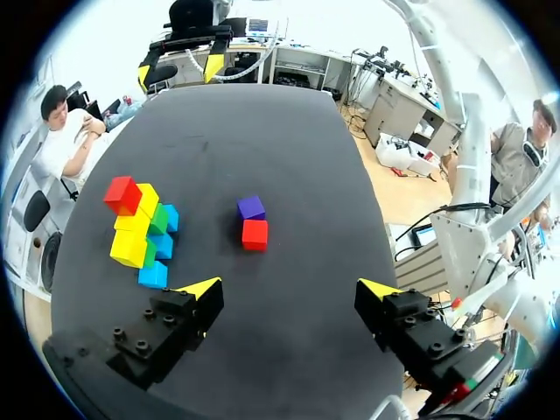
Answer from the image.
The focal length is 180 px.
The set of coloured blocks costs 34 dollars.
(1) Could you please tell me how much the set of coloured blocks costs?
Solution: 34 dollars
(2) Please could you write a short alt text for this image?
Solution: Wide-angle view of colourful blocks on a dark table in a bright workspace, with two black and yellow grippers in the foreground.
(3) Ranking the loose red cube at pixel (255, 234) and point (407, 257) by distance from the camera, which comes out farther? Answer in JSON.
Solution: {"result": "point (407, 257)"}
(4) Could you estimate how far point (390, 178) is from the camera (mm)? Answer in JSON.
Solution: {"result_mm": 1595}
(5) Depth of point (285, 101) from the viewer (mm)? Answer in JSON.
Solution: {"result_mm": 485}
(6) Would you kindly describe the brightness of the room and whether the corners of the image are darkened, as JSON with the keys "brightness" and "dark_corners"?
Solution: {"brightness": "bright", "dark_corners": true}
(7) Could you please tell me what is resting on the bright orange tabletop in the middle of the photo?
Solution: The tabletop is actually dark grey or black rather than orange, and coloured blocks are resting on it.
